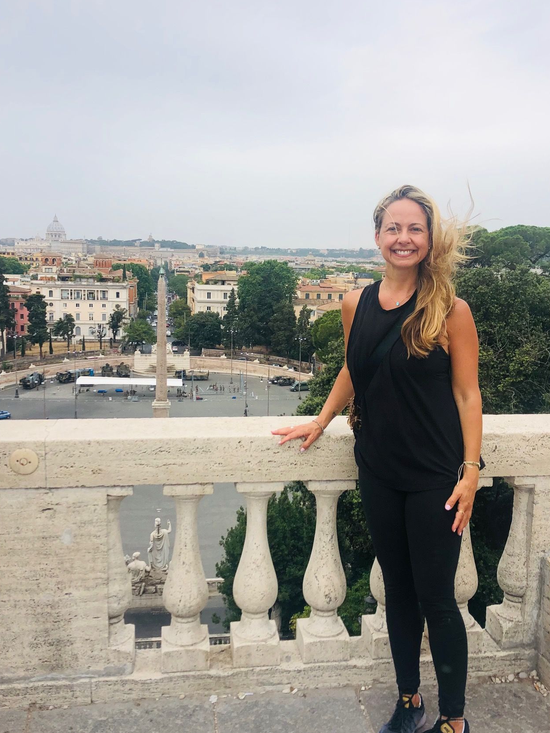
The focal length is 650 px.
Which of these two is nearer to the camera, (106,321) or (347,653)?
(347,653)

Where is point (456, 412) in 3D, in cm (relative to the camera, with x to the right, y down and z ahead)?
(54, 14, 192)

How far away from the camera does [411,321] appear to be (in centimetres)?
186

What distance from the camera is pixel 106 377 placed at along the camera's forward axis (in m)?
56.5

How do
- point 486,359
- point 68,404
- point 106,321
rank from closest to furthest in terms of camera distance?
point 486,359, point 68,404, point 106,321

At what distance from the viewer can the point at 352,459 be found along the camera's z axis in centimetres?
223

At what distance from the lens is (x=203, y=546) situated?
2053cm

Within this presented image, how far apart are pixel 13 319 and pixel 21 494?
222 ft

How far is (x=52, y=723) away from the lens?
206 cm

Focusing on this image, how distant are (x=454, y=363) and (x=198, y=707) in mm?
1411

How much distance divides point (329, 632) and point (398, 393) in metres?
0.99

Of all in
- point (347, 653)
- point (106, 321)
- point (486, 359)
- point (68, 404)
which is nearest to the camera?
point (347, 653)

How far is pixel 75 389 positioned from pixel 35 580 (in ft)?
167

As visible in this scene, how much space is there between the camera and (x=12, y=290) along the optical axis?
68.7 m

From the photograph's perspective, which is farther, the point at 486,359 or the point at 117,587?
the point at 486,359

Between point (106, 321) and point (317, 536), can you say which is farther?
point (106, 321)

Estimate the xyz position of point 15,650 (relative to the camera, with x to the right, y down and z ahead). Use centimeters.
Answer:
(-85, 93, 214)

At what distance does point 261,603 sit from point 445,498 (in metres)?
0.81

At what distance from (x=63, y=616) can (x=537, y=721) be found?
1.61m

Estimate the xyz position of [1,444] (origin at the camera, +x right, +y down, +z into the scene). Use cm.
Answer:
(-85, 24, 204)

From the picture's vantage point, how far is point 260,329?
216 ft

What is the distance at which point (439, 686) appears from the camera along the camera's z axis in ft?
6.62

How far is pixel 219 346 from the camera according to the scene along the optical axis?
68.6 m
